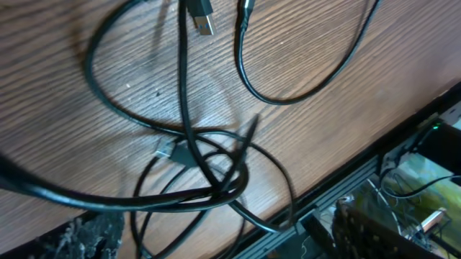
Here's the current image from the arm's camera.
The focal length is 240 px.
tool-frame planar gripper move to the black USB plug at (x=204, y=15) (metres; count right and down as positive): (-0.017, -0.072)
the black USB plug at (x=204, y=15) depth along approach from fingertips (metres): 0.098
